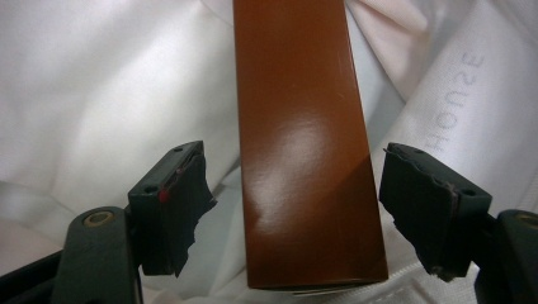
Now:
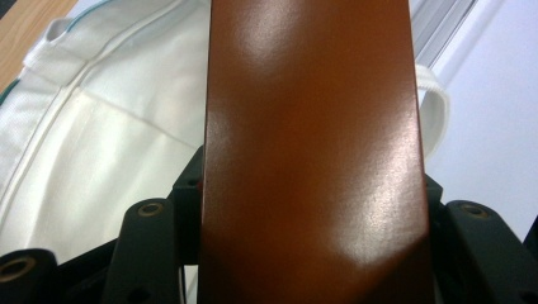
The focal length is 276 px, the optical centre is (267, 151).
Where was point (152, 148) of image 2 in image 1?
[179, 13]
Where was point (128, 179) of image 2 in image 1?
[136, 44]
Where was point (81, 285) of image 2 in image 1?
on the gripper
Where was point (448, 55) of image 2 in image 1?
out of view
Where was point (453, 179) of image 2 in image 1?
out of view
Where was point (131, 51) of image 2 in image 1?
out of view
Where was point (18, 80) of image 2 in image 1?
out of view
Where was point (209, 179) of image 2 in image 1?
moved
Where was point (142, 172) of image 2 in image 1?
[158, 43]
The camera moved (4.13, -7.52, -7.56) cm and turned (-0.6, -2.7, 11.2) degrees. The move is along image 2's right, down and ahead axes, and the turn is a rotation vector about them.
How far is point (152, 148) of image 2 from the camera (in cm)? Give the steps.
Match in image 1: (179, 13)
Lens distortion: small
Corrected for the turn = (179, 13) rotated by (0.6, 2.7, -11.2) degrees = (168, 30)
Parallax in y = 30 - 148 = -118 px
Pixels from centre = 30 - 151 = -121 px
Depth = (focal length · move down - pixels from centre · move ahead) / parallax = (276 · (-7.52) - (-121) · (-7.56)) / (-118) = (-2075.52 - 914.76) / (-118) = -2990.28 / (-118) = 25.3 cm
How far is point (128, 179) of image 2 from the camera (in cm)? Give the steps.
Match in image 1: (136, 44)
Lens distortion: small
Corrected for the turn = (136, 44) rotated by (0.6, 2.7, -11.2) degrees = (133, 69)
Parallax in y = 69 - 179 = -110 px
Pixels from centre = 69 - 151 = -82 px
Depth = (focal length · move down - pixels from centre · move ahead) / parallax = (276 · (-7.52) - (-82) · (-7.56)) / (-110) = (-2075.52 - 619.92) / (-110) = -2695.44 / (-110) = 24.5 cm
